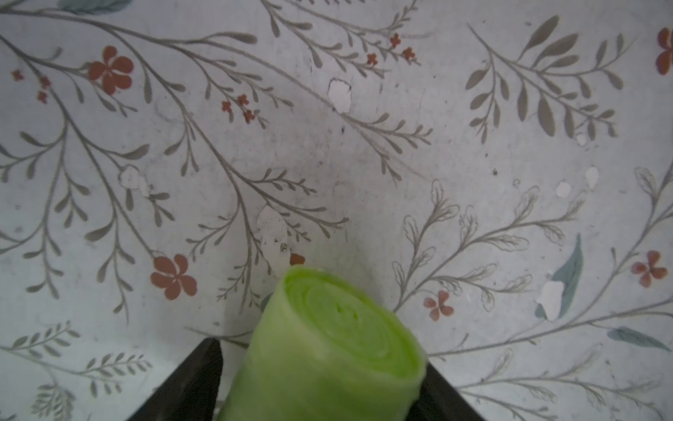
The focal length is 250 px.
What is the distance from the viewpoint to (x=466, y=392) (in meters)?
0.11

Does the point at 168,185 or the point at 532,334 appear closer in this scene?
the point at 168,185

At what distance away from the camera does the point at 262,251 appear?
97 millimetres

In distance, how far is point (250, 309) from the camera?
0.326 feet

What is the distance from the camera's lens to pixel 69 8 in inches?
3.13

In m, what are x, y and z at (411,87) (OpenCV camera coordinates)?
(0.027, -0.042, 0.095)

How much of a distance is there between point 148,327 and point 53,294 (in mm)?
41

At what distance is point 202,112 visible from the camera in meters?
0.09

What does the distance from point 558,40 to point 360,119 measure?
0.246ft

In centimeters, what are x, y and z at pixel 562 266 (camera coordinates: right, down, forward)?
(8.9, 2.1, 11.0)

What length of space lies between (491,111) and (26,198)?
0.18 meters

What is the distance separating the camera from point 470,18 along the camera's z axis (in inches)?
3.72

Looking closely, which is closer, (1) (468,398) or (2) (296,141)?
(2) (296,141)

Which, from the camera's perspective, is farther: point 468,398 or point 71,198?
point 468,398

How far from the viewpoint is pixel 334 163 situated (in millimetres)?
96

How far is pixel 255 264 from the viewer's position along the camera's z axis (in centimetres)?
9.7

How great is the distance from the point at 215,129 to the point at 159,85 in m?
0.03

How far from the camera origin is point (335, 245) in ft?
0.33

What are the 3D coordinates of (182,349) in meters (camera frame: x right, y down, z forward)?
(-0.064, 0.055, 0.099)

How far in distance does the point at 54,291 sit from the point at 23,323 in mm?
20

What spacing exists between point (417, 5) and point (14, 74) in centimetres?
14.9
